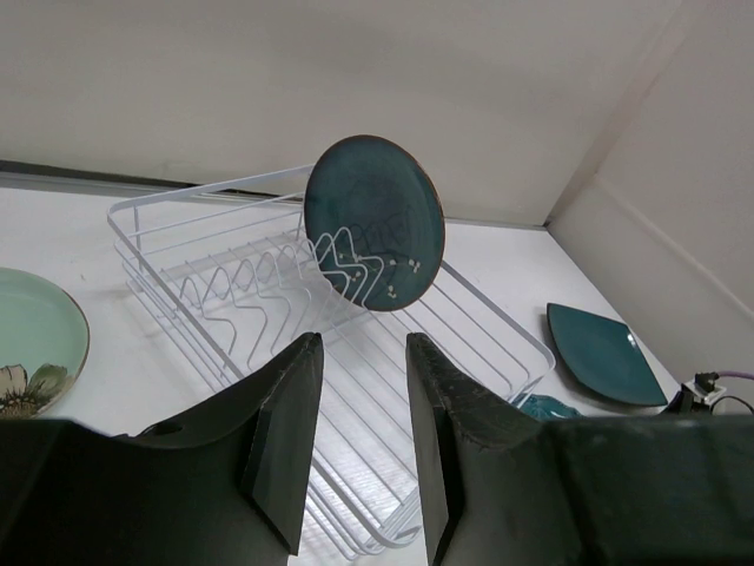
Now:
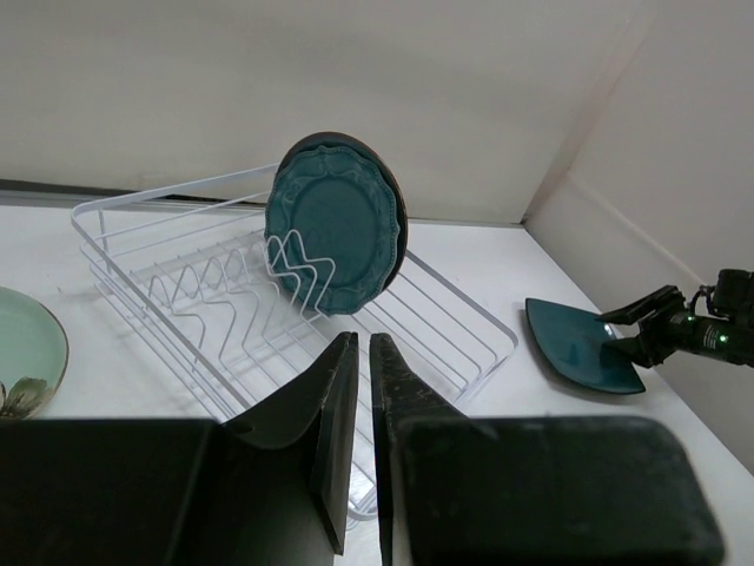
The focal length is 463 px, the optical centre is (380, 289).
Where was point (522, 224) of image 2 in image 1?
[545, 226]
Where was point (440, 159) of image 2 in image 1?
[467, 159]
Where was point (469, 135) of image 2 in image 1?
[499, 135]
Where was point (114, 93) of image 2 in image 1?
[146, 81]
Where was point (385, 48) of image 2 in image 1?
[420, 44]
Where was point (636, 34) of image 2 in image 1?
[679, 38]
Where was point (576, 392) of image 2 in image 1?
[595, 401]
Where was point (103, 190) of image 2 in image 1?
[127, 177]
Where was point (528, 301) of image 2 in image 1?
[550, 306]
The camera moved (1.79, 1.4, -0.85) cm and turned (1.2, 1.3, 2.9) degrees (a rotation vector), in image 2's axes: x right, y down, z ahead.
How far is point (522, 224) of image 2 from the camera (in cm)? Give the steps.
Same point in image 1: (545, 226)
Lens distortion: small
Without the rotation = (545, 226) rotated by (-1.2, -1.3, -2.9) degrees = (530, 228)
Shift in x = 530 - 522 = 8 px, too small to triangulate
Estimated depth ≈ 109.4 cm
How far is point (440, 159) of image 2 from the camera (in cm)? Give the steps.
Same point in image 1: (467, 159)
Lens distortion: small
Without the rotation = (467, 159) rotated by (-1.2, -1.3, -2.9) degrees = (449, 166)
Shift in x = 449 - 440 = 9 px, too small to triangulate
Estimated depth ≈ 85.5 cm
